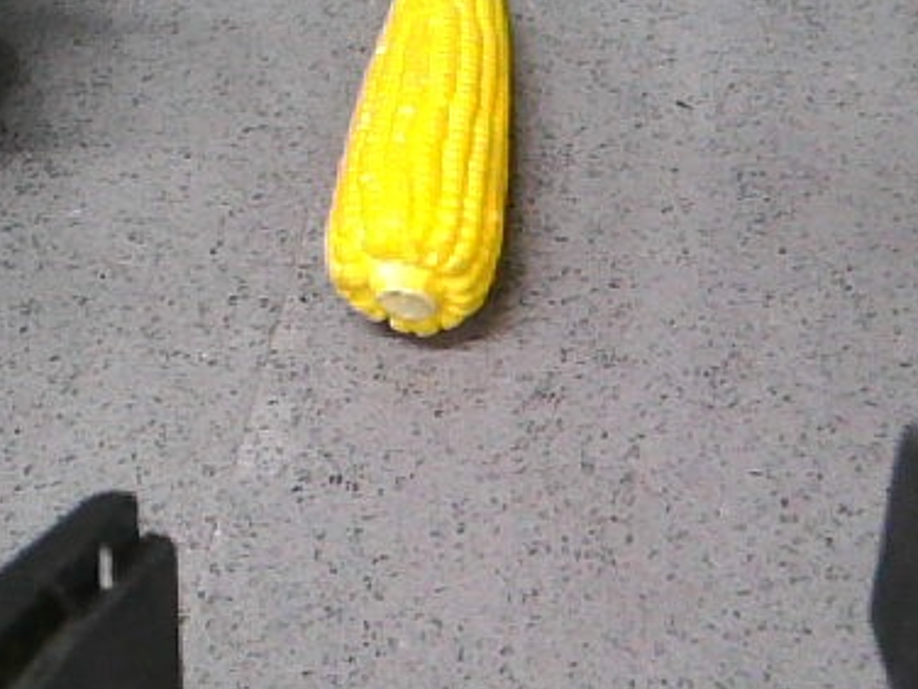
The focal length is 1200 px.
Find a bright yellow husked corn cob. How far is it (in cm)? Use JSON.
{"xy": [413, 233], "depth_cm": 33.7}
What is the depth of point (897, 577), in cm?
11.0
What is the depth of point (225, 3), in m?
0.483
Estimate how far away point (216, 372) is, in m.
0.360
